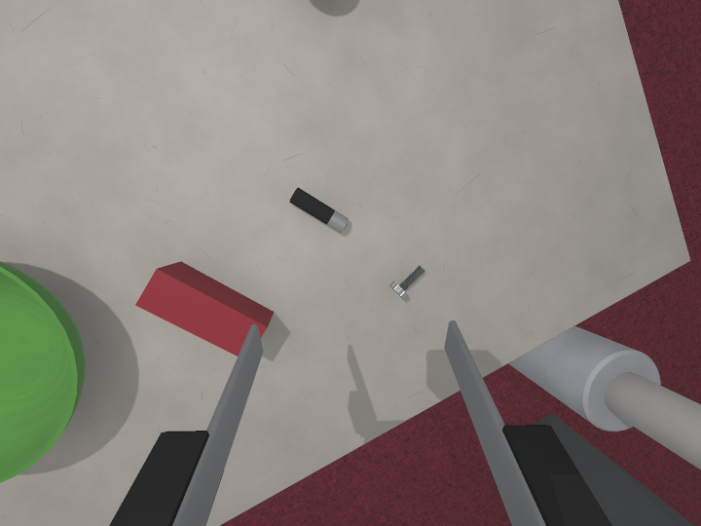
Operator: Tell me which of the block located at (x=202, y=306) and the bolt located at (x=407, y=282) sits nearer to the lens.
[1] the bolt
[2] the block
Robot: 2
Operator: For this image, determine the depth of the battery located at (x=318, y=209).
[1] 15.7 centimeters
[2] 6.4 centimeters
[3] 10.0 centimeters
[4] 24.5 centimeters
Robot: 4
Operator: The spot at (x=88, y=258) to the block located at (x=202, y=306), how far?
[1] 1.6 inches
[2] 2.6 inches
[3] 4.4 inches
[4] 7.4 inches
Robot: 3
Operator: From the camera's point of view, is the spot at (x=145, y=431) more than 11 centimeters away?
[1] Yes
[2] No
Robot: 1
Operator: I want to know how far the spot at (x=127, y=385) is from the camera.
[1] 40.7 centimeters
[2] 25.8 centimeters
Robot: 2
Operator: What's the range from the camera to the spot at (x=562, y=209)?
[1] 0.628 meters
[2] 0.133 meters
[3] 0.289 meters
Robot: 3
